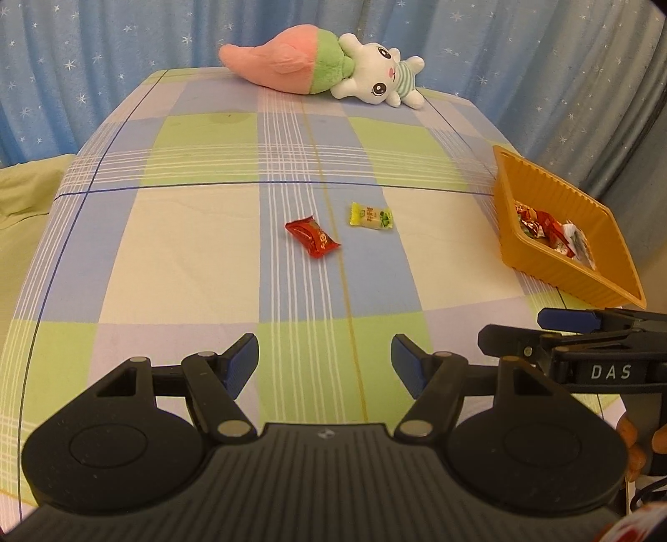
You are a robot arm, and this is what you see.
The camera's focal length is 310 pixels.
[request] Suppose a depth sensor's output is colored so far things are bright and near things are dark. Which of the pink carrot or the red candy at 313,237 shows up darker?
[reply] The red candy
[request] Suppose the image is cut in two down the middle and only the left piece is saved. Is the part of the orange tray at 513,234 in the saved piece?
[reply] No
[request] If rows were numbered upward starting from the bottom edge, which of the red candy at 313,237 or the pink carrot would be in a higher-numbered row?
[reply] The pink carrot
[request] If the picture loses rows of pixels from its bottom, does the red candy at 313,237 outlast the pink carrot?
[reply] No
